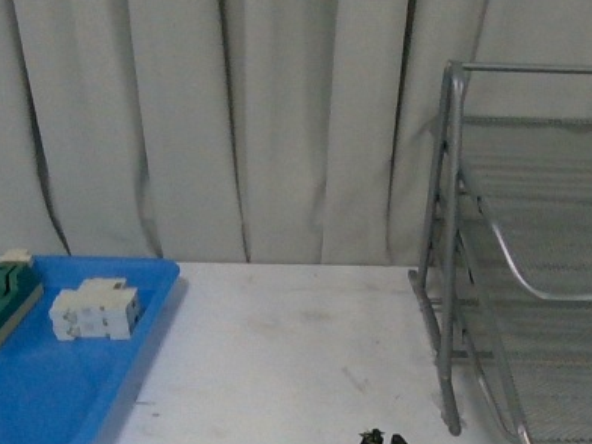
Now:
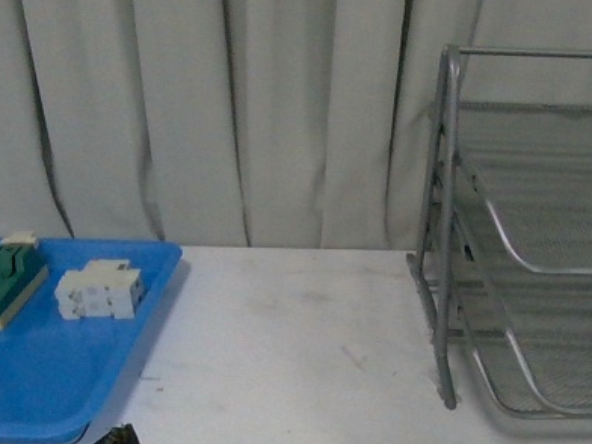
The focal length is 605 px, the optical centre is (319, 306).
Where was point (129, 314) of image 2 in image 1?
[125, 335]
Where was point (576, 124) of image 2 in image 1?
[581, 139]
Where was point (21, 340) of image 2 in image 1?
[14, 363]
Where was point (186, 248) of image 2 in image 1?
[184, 265]
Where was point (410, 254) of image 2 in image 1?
[412, 270]
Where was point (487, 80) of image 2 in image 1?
[490, 95]
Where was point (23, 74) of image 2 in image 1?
[17, 90]
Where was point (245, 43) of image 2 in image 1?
[243, 57]
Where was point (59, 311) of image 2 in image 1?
[53, 332]
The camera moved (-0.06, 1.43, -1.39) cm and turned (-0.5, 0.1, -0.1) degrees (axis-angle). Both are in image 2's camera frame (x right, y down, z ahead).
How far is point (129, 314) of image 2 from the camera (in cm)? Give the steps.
Same point in image 1: (125, 335)
Lens distortion: small
Corrected for the turn = (125, 335) rotated by (0.5, -0.1, 0.1) degrees = (124, 329)
Disparity in y = 329 - 314 = 15 px
Pixels from centre = 329 - 306 = 23 px
Depth = (focal length * move down - pixels from centre * move ahead) / disparity = (605 * 1.43 - 23 * (-1.39)) / 15 = (865.15 - (-31.97)) / 15 = 897.12 / 15 = 59.8 cm
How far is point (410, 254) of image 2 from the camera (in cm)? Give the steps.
Same point in image 1: (412, 270)
Lens distortion: small
Corrected for the turn = (412, 270) rotated by (0.5, -0.1, 0.1) degrees = (411, 265)
Disparity in y = 265 - 254 = 11 px
Pixels from centre = 265 - 306 = -41 px
Depth = (focal length * move down - pixels from centre * move ahead) / disparity = (605 * 1.43 - (-41) * (-1.39)) / 11 = (865.15 - 56.99) / 11 = 808.16 / 11 = 73.5 cm
